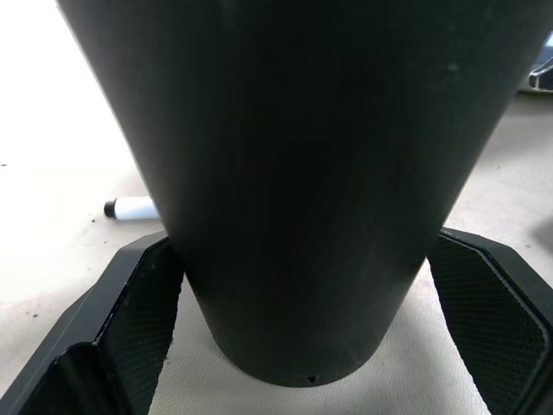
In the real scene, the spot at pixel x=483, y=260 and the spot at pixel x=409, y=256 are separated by 1.9 cm, point to point.
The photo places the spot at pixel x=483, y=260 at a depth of 7.0 cm.
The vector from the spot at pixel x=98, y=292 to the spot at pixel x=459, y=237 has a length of 8.0 cm.
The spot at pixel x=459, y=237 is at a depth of 8.1 cm.
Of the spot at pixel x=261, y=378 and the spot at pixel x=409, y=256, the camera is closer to the spot at pixel x=409, y=256.
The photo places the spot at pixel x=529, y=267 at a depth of 6.7 cm.
